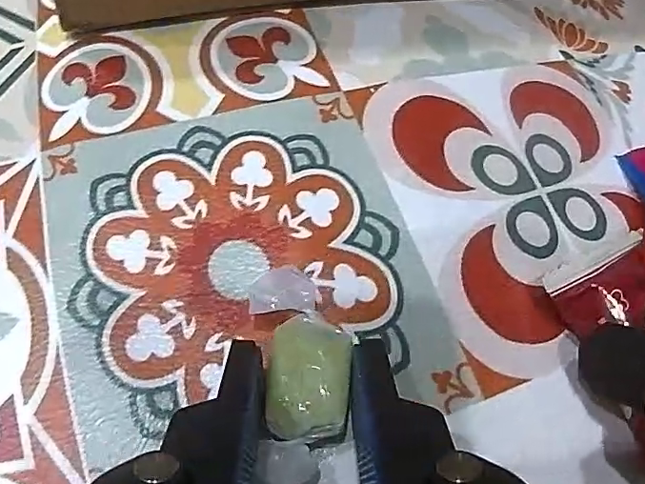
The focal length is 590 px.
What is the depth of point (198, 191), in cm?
15.4
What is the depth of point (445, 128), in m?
0.17
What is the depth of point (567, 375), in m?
0.14
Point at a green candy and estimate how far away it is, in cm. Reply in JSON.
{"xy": [310, 354], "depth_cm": 11.9}
